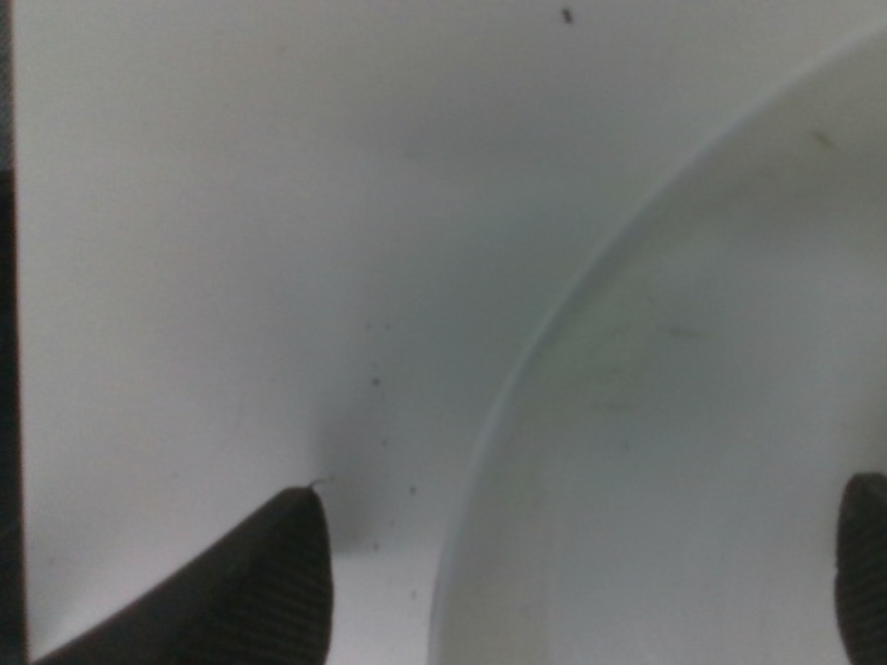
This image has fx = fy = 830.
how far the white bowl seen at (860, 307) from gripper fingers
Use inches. Roughly 2.0 inches
